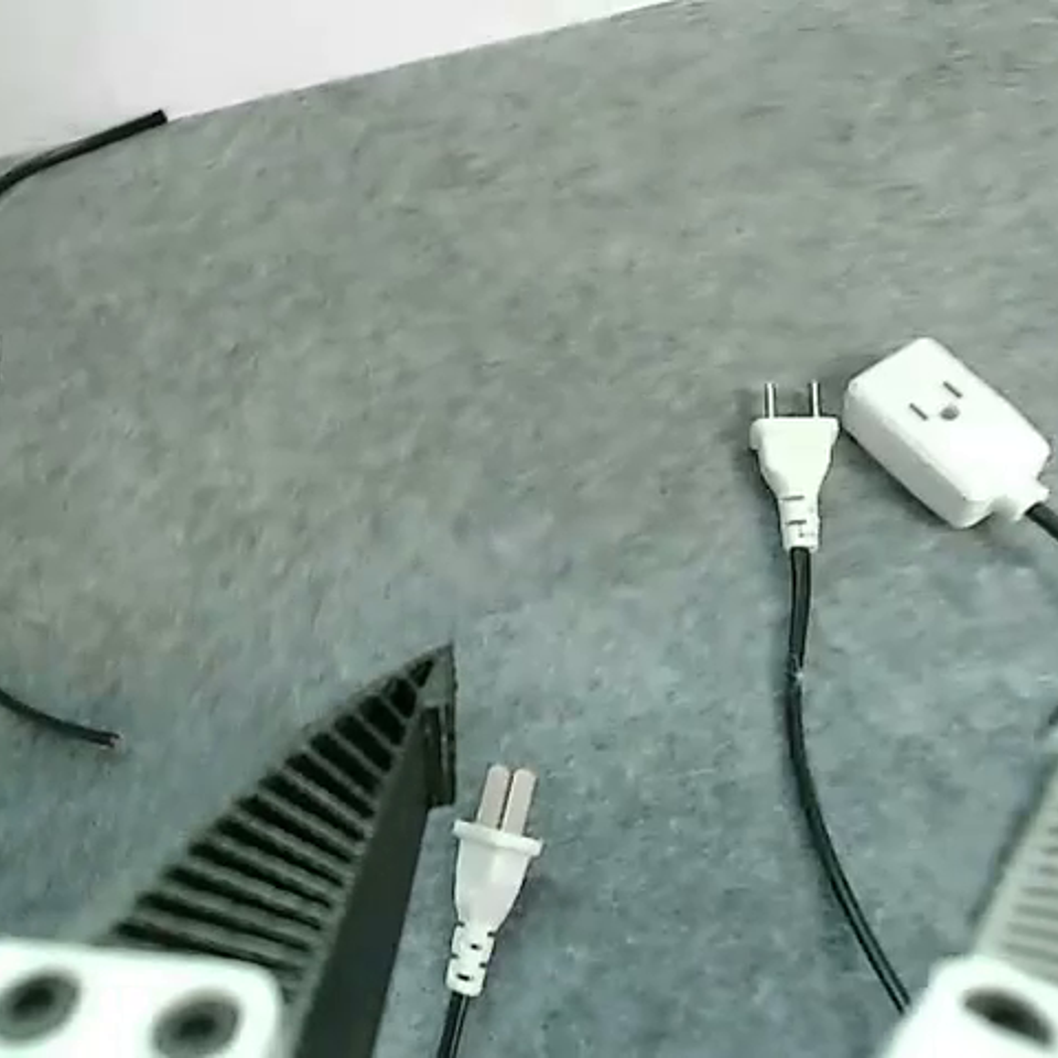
Compared with panning right, does panning the camera left carry less or more chance of the white adapter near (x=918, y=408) blocking the middle of the view?
A. less
B. more
=> A
If a spotlight crossed the photo starting at the right edge, would it light the white adapter after or before lighting the centre?
A. after
B. before
=> B
If the items were listed from top to bottom as they appear in the image, would the plug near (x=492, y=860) come after the white adapter?
A. no
B. yes
=> B
